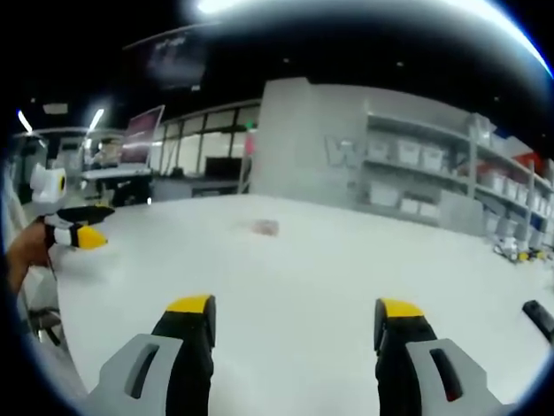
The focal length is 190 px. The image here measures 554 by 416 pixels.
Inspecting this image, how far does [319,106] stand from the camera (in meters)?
2.670

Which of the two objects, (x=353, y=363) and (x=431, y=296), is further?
(x=431, y=296)

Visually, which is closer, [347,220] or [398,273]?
[398,273]

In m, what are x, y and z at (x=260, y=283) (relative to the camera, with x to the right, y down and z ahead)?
(-0.024, 0.107, 0.251)

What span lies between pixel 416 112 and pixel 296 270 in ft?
10.652

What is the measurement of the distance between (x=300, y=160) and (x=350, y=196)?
0.969 m

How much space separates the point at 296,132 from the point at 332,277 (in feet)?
9.522

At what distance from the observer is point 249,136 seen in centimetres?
292.0

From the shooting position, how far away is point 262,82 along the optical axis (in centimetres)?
300.4

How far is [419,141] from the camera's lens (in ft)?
6.772

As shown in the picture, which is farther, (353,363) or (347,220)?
(347,220)

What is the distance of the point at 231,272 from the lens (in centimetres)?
27.1

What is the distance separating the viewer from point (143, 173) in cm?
53.1

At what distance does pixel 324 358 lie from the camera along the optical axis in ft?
0.412

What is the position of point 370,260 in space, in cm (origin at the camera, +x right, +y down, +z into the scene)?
(20.0, 11.3, 35.7)

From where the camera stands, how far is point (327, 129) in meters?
2.691

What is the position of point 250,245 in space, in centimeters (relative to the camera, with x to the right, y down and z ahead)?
(-5.8, 7.9, 39.0)

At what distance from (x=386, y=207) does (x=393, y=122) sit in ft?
3.736

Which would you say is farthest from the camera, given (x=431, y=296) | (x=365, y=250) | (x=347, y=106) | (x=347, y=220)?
(x=347, y=106)

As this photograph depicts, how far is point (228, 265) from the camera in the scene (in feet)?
0.959

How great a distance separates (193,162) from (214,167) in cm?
137.7

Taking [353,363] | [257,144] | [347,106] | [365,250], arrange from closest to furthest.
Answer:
1. [353,363]
2. [365,250]
3. [347,106]
4. [257,144]

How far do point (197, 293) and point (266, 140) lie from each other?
306.9cm
